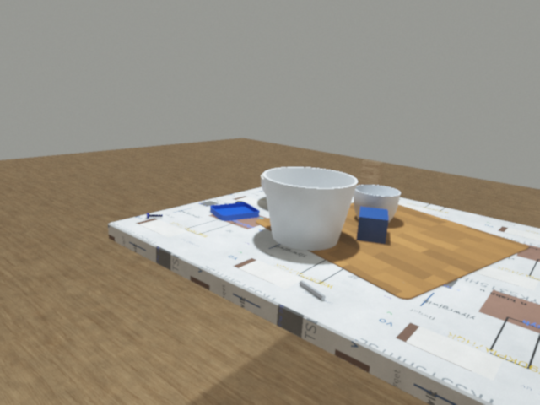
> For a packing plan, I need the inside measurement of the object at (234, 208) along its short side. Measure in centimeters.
Roughly 5.8 cm
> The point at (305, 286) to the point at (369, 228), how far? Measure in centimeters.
Roughly 18.9 cm
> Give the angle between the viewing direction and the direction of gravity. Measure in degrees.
Roughly 74 degrees
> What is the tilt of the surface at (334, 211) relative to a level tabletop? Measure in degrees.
Roughly 79 degrees
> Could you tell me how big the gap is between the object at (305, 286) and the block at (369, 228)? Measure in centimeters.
Roughly 17.2 cm
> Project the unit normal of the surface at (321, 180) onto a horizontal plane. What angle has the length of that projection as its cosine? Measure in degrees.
Roughly 10 degrees
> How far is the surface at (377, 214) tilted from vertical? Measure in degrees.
Roughly 89 degrees
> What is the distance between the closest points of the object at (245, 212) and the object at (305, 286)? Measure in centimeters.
Roughly 23.5 cm
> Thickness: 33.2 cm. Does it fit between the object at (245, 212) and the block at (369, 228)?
No
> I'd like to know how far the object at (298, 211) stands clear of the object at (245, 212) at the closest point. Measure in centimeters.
Roughly 6.5 cm
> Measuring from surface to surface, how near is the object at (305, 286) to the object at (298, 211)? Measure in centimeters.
Roughly 9.5 cm
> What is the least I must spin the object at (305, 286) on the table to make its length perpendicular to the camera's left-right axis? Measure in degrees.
Roughly 34 degrees
